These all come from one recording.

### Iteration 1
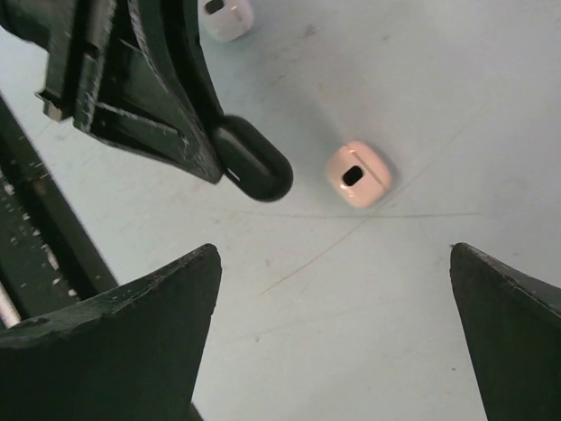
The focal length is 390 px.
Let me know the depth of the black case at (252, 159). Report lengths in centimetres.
24.3


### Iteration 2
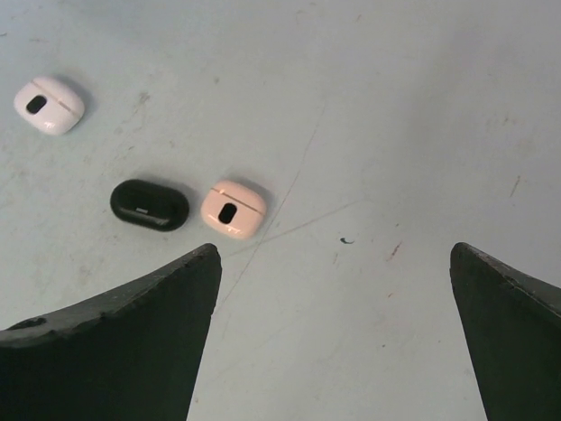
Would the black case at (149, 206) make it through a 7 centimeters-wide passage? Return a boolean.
true

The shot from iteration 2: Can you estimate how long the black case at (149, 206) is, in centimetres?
6.4

